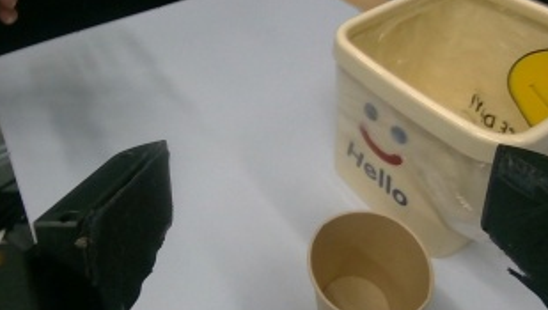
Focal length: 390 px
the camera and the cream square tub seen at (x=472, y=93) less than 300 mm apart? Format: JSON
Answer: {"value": false}
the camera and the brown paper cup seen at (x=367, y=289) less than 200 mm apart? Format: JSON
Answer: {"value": false}
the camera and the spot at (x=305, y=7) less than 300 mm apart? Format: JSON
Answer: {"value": false}
